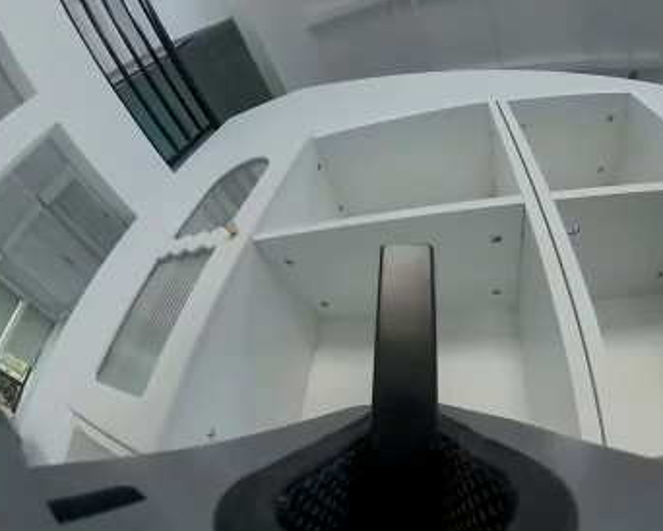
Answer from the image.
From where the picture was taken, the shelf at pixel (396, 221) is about 35.9 cm away.
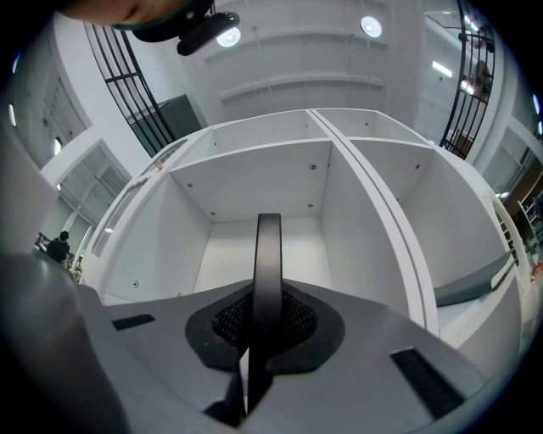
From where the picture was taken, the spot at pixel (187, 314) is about 4.6 cm away.
